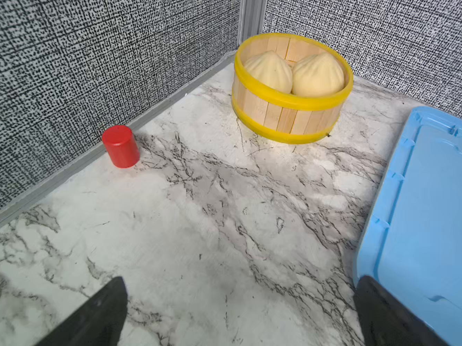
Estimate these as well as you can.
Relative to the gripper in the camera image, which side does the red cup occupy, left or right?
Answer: Left.
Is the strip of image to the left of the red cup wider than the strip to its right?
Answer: No.
